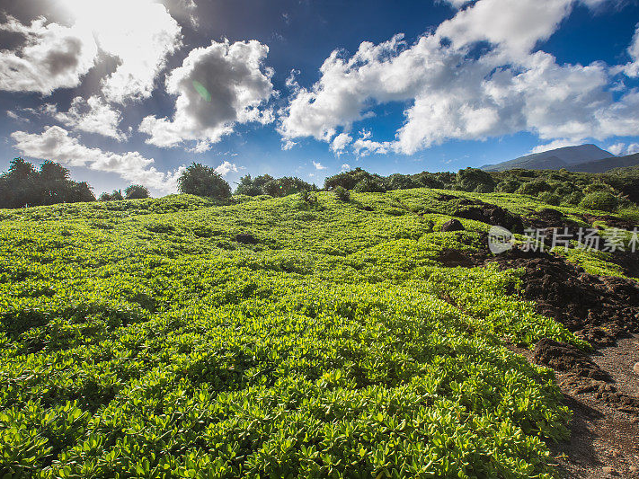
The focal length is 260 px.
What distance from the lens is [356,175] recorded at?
203 feet

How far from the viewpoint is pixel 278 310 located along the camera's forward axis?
28.3 ft

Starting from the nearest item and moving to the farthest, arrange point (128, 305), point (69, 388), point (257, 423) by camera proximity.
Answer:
1. point (257, 423)
2. point (69, 388)
3. point (128, 305)

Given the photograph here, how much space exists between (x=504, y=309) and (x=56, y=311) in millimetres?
14643

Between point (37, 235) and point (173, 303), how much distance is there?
1194 centimetres

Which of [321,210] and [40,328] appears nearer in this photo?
[40,328]

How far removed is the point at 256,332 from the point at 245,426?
305 cm

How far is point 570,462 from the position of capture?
4.32m

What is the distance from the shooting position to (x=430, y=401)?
5.20 m

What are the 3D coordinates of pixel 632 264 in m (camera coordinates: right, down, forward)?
(25.21, 2.03, 20.23)

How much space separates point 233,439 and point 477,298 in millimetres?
10560

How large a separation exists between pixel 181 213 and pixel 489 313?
28897mm

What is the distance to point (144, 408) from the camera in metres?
4.51

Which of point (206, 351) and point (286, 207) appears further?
point (286, 207)

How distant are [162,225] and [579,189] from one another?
77.5 m

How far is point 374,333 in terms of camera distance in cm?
701

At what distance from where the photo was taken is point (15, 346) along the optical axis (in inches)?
246

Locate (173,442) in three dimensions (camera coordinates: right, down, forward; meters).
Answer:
(-2.12, 2.97, 3.90)

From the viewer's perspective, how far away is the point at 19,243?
1362 cm

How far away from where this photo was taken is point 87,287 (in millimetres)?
9723

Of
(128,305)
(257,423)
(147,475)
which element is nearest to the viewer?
(147,475)

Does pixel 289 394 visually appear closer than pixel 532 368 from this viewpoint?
Yes

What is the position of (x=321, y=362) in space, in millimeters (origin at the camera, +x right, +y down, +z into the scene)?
(52, 2776, 5903)
